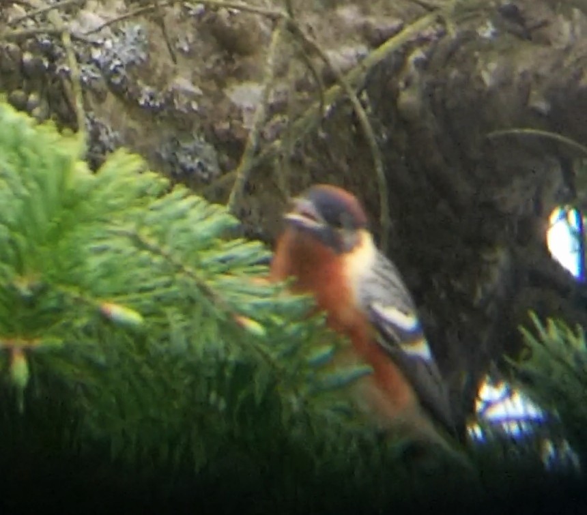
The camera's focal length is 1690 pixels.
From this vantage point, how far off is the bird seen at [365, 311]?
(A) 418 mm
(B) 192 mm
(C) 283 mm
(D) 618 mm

(D) 618 mm

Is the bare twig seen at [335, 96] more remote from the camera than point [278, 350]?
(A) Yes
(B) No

(A) Yes

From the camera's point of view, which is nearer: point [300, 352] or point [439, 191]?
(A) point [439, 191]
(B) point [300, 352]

(B) point [300, 352]

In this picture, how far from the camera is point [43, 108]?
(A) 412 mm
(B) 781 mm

(B) 781 mm

